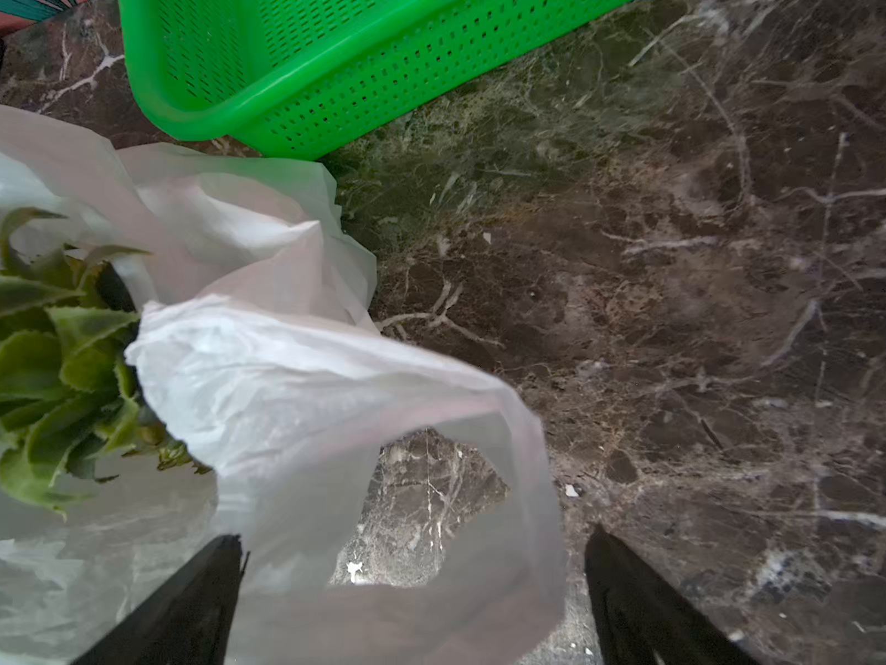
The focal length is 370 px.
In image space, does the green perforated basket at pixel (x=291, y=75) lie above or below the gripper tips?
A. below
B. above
B
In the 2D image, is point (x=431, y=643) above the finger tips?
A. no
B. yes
A
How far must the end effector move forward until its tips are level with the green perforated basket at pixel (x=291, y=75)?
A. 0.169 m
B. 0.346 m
A
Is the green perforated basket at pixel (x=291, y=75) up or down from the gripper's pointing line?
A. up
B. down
A
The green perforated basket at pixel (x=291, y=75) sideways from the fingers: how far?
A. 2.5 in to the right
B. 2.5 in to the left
B
